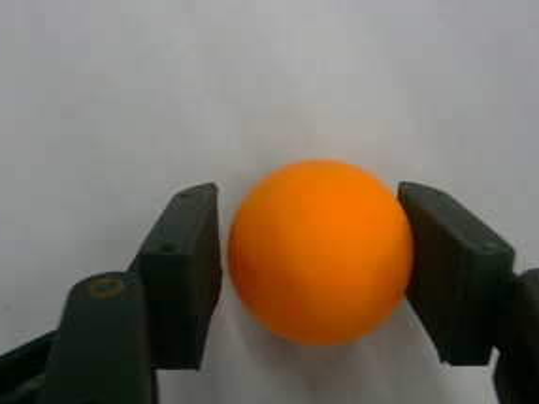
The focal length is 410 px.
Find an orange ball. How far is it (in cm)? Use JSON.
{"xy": [321, 233], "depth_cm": 7.8}
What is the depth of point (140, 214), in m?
0.11
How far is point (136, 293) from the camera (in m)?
0.07
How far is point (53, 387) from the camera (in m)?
0.05
